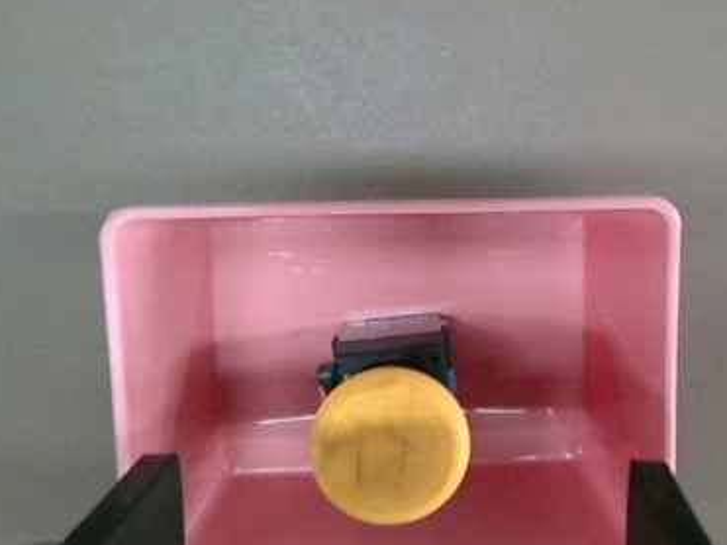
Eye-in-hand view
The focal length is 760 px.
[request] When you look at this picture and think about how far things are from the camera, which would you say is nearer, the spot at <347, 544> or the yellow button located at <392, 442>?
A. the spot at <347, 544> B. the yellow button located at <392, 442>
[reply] B
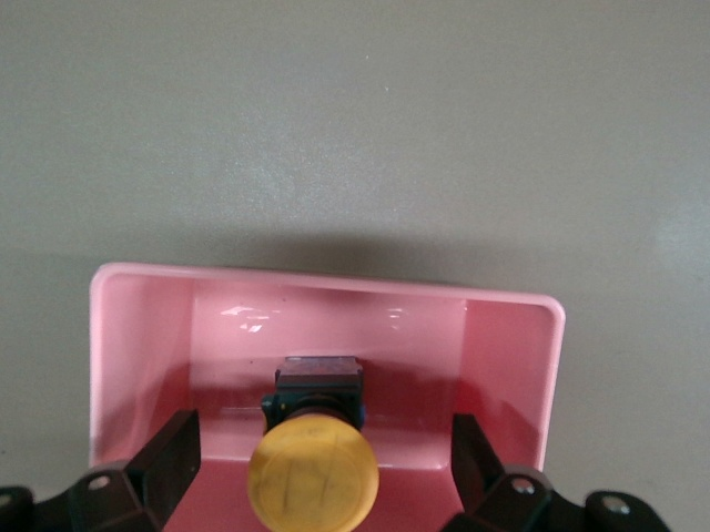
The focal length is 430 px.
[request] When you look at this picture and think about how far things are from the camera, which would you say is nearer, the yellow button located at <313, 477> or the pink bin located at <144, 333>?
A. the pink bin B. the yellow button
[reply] B
